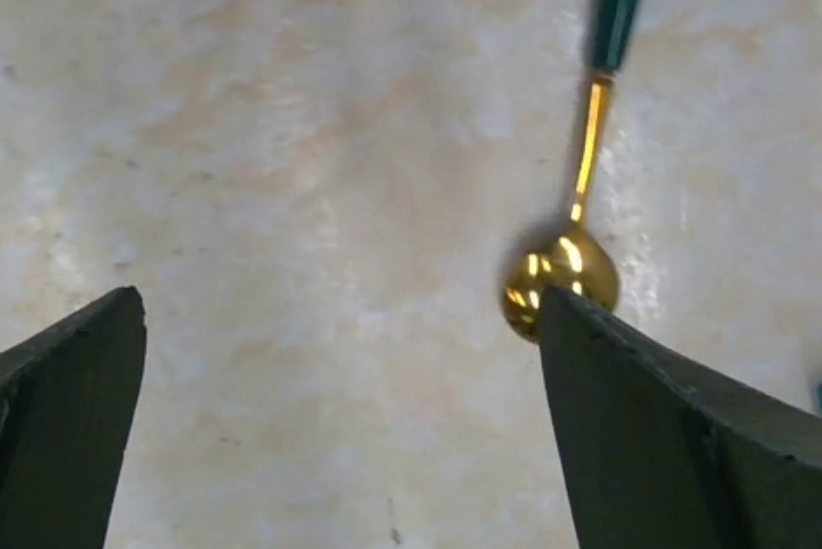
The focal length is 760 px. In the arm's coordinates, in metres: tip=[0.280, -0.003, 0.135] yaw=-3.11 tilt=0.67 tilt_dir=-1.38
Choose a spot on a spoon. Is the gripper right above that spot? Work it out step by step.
Spoon: at (568, 264)
Where the gripper would land: (390, 181)
Error right in the picture ≈ 0.064 m
Error up in the picture ≈ -0.027 m
Picture right, in the arm's axes = (cos(yaw), sin(yaw)) = (cos(-3.11), sin(-3.11)) = (-1.000, -0.032)
Picture up, in the arm's axes = (-sin(yaw), cos(yaw)) = (0.032, -1.000)
Move = error right × picture right + error up × picture up = 0.064 × (-1.000, -0.032) + (-0.027) × (0.032, -1.000) = (-0.065, 0.025) m
Goal = tip + move = (0.280, -0.003) + (-0.065, 0.025) = (0.215, 0.022) m
Distance to move = √((-0.065)² + 0.025²) = 0.070 m
Lined up (within 0.02 m)? 0.070 ≥ 0.02, so no
